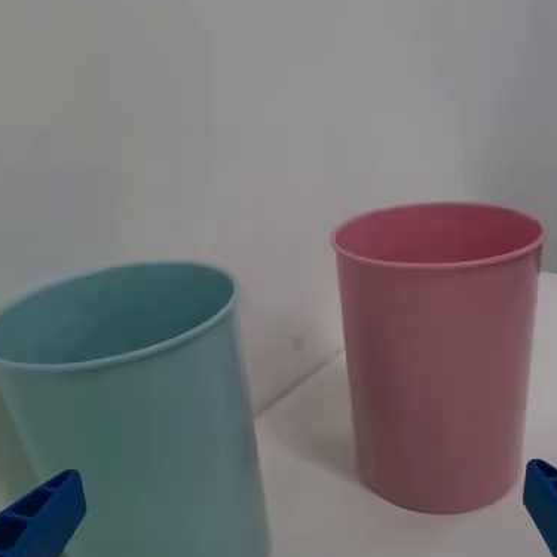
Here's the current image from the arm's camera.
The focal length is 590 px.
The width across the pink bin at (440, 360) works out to 14.6 centimeters.
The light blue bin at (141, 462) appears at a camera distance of 34.7 centimeters.
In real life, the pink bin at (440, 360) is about 27.2 centimeters long.
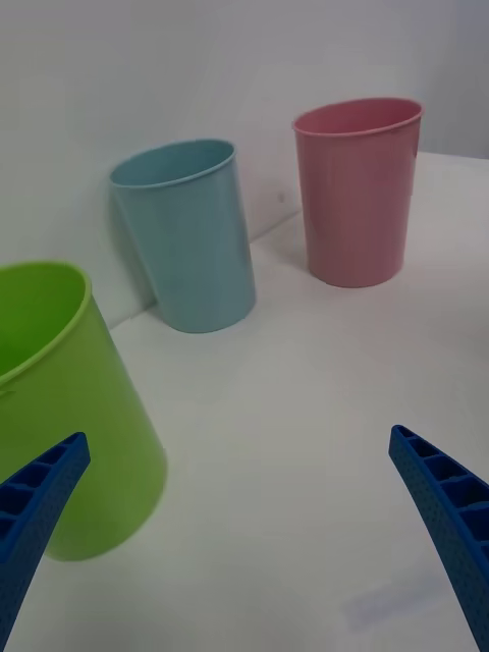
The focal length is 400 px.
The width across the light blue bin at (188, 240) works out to 15.3 centimeters.
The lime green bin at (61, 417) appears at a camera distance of 27.1 centimeters.
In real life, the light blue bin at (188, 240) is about 26.7 centimeters long.
